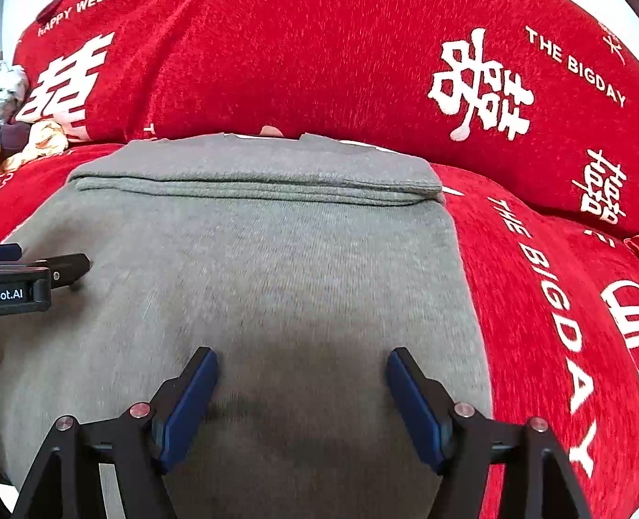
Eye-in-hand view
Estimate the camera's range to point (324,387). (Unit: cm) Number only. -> 10.9
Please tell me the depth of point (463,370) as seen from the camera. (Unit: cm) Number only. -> 11.6
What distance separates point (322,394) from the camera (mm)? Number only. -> 106
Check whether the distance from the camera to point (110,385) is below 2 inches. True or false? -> false
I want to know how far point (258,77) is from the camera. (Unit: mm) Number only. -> 374
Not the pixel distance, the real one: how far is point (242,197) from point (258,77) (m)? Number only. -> 0.285
